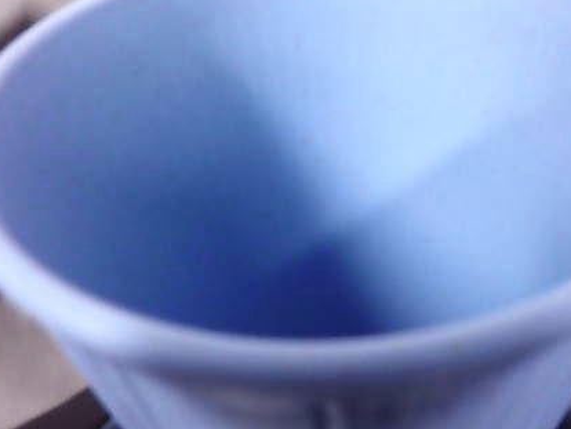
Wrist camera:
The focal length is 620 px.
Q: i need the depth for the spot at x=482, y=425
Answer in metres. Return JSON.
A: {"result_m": 0.063}
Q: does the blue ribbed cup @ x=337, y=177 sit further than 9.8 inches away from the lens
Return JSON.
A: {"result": false}
